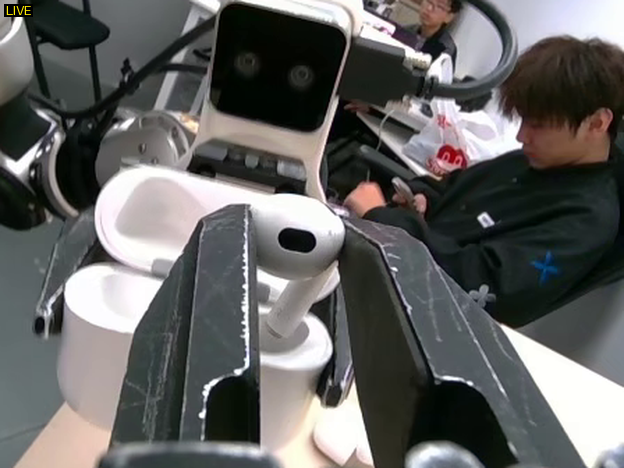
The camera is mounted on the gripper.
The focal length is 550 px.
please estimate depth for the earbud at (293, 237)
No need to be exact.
4 inches.
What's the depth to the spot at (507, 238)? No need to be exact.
37 inches.
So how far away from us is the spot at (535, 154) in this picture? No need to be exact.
39 inches.
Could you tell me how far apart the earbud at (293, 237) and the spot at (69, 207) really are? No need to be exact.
11 inches.
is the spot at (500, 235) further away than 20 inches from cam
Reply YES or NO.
YES.
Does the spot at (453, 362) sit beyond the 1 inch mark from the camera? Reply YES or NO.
YES.
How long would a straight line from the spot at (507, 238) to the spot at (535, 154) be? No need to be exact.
7 inches.
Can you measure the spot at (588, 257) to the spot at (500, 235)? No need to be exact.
5 inches.
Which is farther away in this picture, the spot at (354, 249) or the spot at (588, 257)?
The spot at (588, 257).
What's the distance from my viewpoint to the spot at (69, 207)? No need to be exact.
13 inches.
